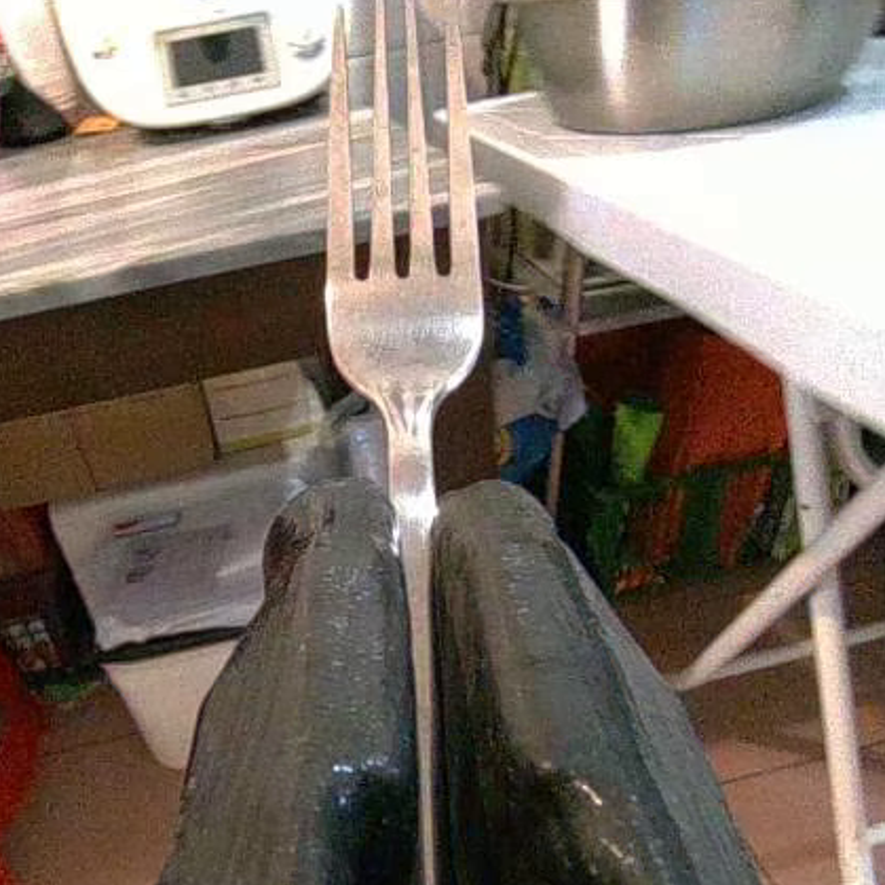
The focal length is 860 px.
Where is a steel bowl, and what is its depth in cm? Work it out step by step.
Pixel: (630, 60)
Edges: (533, 62), (852, 62)
Size in pixels = 852 - 533 = 319 px
Real size ≈ 20.5 cm
Depth = focal length * real size / size in pixels = 860 * 20.5 / 319 = 55.3 cm
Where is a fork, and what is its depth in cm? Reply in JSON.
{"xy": [404, 334], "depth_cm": 12.0}
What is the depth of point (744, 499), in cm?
105.9
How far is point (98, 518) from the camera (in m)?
1.097
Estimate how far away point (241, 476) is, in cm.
109.4
